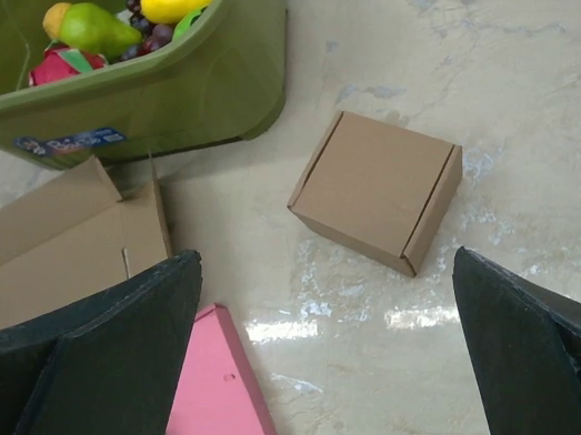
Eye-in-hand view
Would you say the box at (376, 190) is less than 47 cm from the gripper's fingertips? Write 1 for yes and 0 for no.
1
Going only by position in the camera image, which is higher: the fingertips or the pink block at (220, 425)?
In the camera image, the fingertips appear higher than the pink block at (220, 425).
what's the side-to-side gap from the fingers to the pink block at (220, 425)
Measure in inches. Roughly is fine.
3 in to the left, more or less.
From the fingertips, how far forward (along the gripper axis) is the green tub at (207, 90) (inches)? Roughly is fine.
Something like 10 in.
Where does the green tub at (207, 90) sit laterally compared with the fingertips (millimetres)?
It comes to 109 mm to the left.
